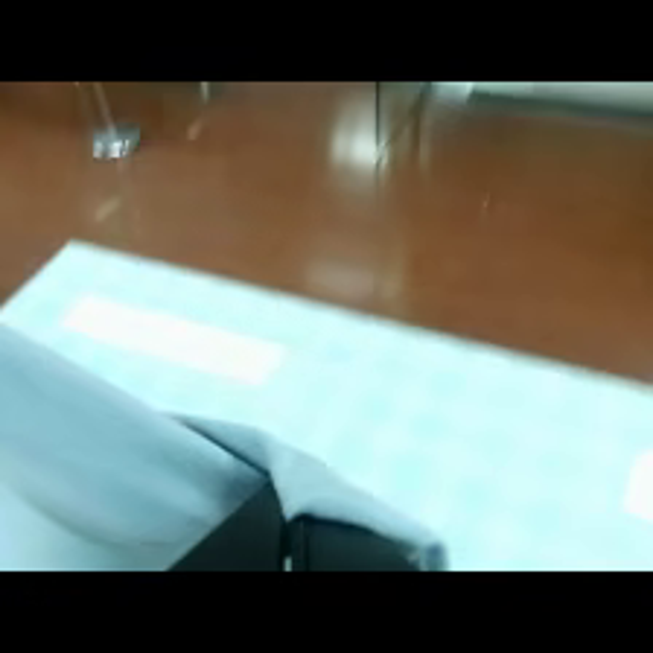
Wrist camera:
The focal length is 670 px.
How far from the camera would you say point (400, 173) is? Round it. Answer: 200 centimeters
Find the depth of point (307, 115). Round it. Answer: 230 centimeters
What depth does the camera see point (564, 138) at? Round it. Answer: 206 centimeters
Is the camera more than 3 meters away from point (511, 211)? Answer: no
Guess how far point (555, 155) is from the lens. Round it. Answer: 200 centimeters
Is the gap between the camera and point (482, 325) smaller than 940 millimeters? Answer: no
